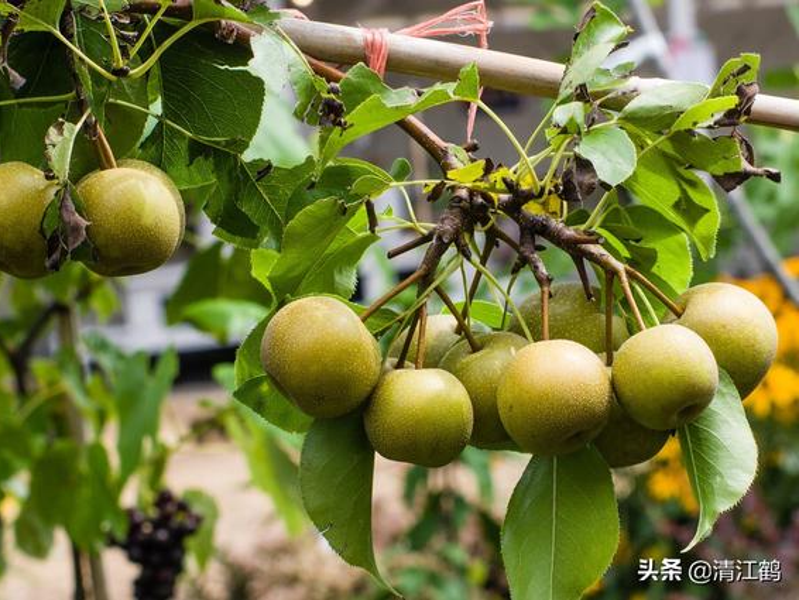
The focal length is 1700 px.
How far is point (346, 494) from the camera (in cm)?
98.7
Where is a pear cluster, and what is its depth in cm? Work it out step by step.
Pixel: (524, 377)
Edge pixels: (274, 381), (770, 364)
Apparent size = √((770 - 274)² + (381 - 364)²) = 496 px
True size ≈ 27.5 cm
Depth = focal length × true size / apparent size = 1700 × 27.5 / 496 = 94.3 cm
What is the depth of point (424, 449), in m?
0.946
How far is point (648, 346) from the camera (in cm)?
92.0
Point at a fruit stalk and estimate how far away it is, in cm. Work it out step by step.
Pixel: (82, 98)
Edge pixels: (65, 7), (106, 168)
Apparent size = √((106 - 65)² + (168 - 7)²) = 166 px
True size ≈ 9.4 cm
Depth = focal length × true size / apparent size = 1700 × 9.4 / 166 = 96.3 cm
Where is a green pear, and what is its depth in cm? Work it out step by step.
Pixel: (321, 356)
Edge pixels: (280, 311), (362, 403)
Apparent size = √((362 - 280)² + (403 - 311)²) = 123 px
True size ≈ 6.8 cm
Depth = focal length × true size / apparent size = 1700 × 6.8 / 123 = 94.0 cm
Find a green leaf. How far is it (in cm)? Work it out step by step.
Pixel: (719, 456)
Edge pixels: (693, 547), (729, 376)
Apparent size = √((729 - 693)² + (547 - 376)²) = 175 px
True size ≈ 9.9 cm
Depth = focal length × true size / apparent size = 1700 × 9.9 / 175 = 96.2 cm
